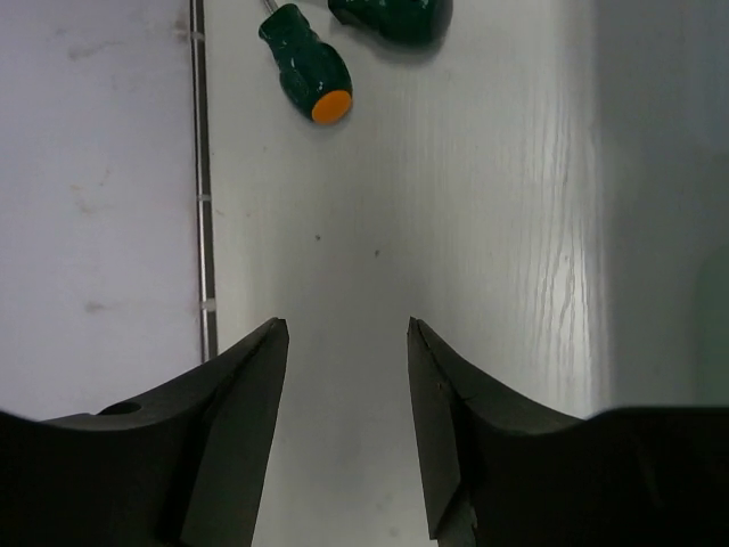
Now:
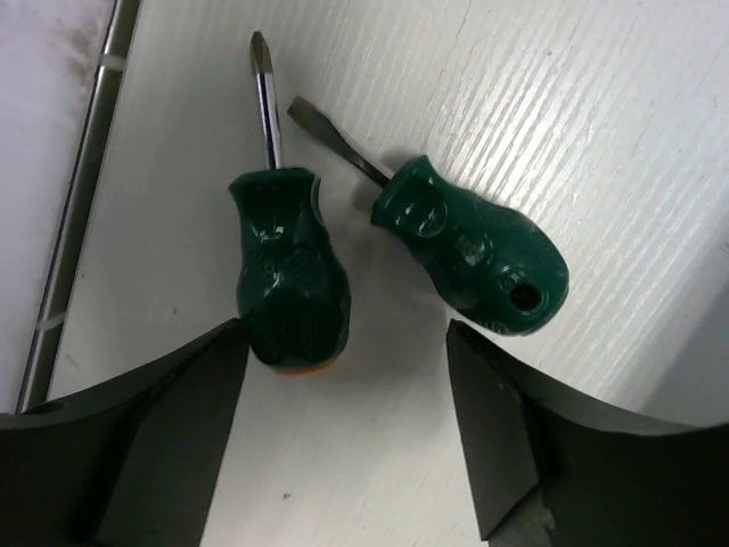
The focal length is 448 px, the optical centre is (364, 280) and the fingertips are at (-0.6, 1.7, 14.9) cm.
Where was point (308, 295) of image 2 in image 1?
[313, 63]
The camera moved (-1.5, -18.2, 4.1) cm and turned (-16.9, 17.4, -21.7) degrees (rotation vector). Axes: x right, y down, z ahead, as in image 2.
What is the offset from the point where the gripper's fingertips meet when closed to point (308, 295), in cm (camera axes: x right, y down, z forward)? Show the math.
In image 1: (313, 63)
Lens distortion: small
Corrected for the turn = (313, 63) rotated by (16.9, -17.4, 21.7) degrees = (283, -189)
Shift in y = -189 - 295 = -484 px
Pixels from centre = -189 - 280 = -469 px
Depth = (focal length * move down - pixels from centre * move ahead) / shift = (448 * (-18.2) - (-469) * 4.1) / (-484) = (-8153.6 - (-1922.9)) / (-484) = -6230.7 / (-484) = 12.9 cm
Right of the camera = (x - centre x) * depth / focal length = (308 - 364) * 12.9 / 448 = -1.6 cm
Down from the camera = (y - centre y) * depth / focal length = (295 - 280) * 12.9 / 448 = 0.4 cm
From the fingertips = (right, down, depth) - fingertips = (-1.6, 0.4, 12.9) - (-0.6, 1.7, 14.9) = (-1.0, -1.3, -2.0) cm
If I closed now, would that point be between the fingertips? no
